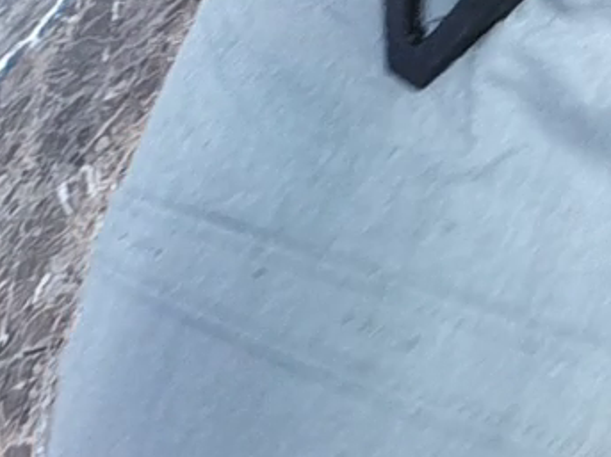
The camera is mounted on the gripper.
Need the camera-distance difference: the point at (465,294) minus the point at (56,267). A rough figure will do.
-4 in
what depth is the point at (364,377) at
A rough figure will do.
7 in
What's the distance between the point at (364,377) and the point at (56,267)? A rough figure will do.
7 in
